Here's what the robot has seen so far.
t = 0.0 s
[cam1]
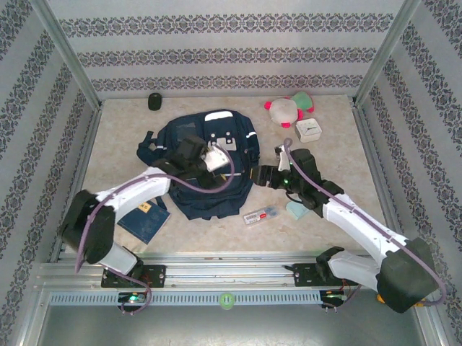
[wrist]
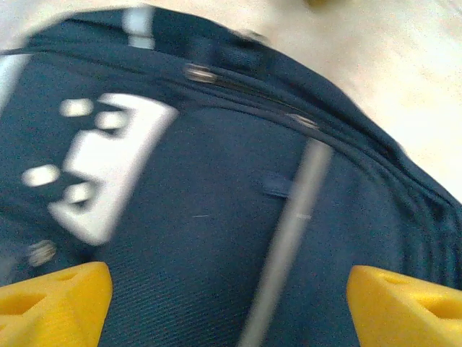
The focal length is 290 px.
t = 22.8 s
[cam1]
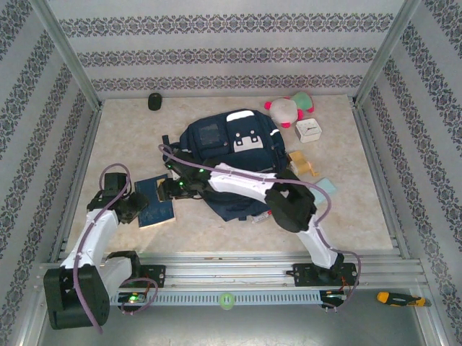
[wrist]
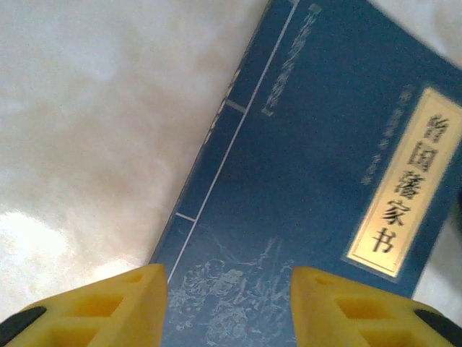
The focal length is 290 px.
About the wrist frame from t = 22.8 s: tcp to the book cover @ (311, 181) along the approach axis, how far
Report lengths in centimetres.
about 4.7 cm
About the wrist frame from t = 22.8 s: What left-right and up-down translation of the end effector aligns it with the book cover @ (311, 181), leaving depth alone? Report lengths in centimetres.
3.8 cm right; 1.3 cm up
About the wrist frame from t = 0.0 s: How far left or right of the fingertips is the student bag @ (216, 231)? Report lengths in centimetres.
0.7 cm left
